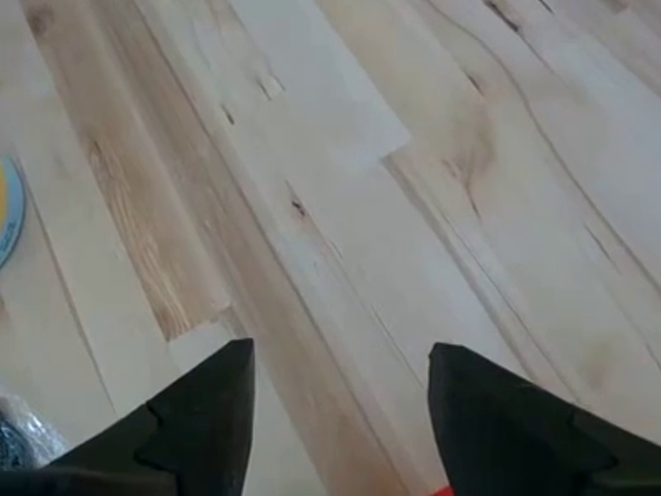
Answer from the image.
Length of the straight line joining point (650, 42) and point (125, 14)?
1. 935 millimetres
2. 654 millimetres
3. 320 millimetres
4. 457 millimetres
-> 3
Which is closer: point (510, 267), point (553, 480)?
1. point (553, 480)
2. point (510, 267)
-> 1
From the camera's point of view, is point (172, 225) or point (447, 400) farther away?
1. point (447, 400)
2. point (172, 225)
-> 2
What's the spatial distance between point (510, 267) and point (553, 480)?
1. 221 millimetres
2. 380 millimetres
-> 1
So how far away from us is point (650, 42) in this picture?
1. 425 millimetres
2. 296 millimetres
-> 2
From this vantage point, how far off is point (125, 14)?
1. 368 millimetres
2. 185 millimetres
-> 1
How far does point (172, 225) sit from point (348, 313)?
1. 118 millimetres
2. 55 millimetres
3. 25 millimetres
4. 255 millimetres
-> 1
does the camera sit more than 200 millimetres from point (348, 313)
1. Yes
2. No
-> 1
